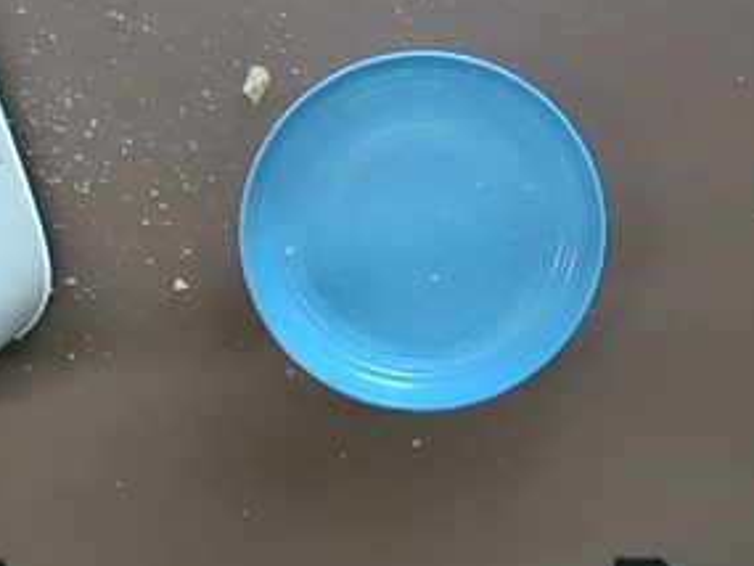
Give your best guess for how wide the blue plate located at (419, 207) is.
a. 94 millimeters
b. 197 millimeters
b.
